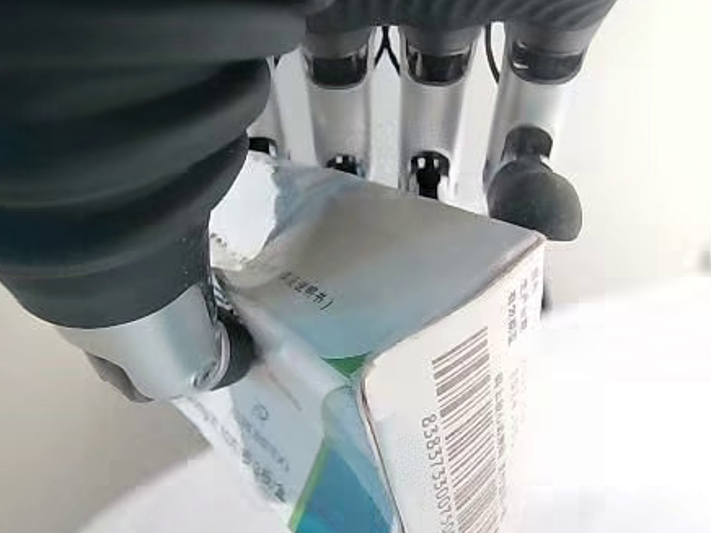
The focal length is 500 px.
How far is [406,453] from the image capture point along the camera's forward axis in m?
0.073

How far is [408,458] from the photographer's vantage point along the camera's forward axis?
2.90 inches

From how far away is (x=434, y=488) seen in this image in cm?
7.9

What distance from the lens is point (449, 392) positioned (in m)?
0.074

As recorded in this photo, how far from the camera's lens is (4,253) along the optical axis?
2.00 inches

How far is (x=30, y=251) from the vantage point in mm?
51

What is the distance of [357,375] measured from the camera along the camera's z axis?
0.065 metres

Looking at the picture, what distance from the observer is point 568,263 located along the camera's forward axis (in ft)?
1.827
